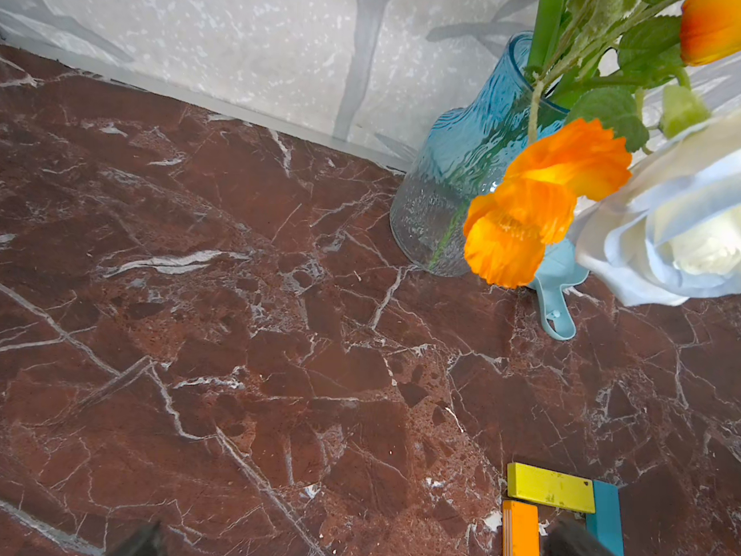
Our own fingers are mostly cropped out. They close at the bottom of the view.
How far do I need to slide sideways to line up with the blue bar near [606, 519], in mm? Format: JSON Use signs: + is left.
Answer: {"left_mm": -243}
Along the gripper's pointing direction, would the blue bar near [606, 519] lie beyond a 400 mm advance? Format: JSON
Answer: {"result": false}
